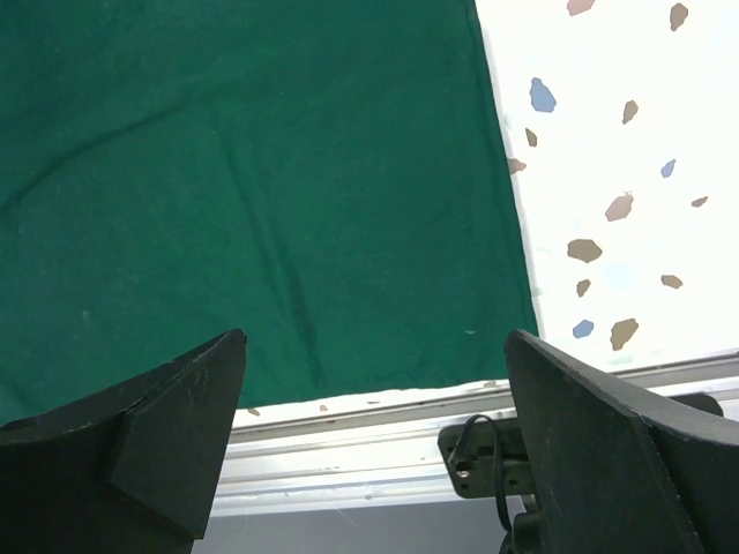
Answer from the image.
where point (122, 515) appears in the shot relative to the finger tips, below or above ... below
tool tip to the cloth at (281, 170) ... 20.0 centimeters
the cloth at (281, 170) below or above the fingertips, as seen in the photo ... above
